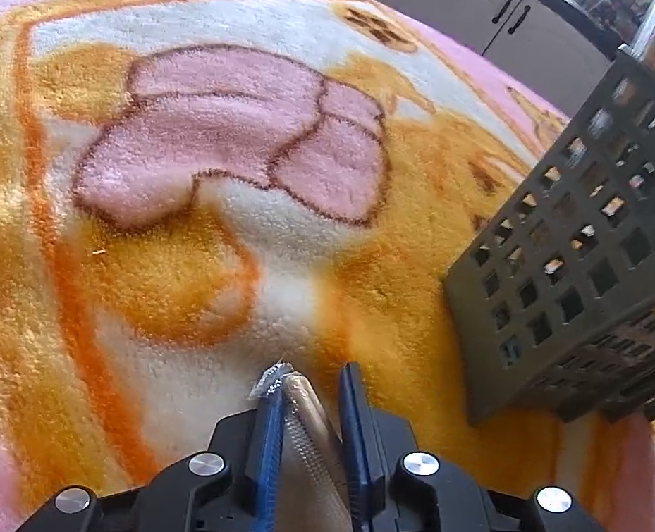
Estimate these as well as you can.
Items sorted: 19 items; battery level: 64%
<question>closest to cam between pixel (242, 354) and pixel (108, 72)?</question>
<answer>Closer: pixel (242, 354)</answer>
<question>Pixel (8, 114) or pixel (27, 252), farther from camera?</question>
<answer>Pixel (8, 114).</answer>
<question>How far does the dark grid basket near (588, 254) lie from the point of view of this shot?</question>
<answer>About 12 cm from the camera.</answer>
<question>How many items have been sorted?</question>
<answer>19 items</answer>
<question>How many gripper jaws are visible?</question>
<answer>There are two gripper jaws.</answer>
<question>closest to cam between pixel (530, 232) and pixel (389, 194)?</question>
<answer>Looks like pixel (530, 232).</answer>
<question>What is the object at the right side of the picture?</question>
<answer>It is a dark grey plastic basket with square holes.</answer>
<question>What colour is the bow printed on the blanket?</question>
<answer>The bow is pink.</answer>
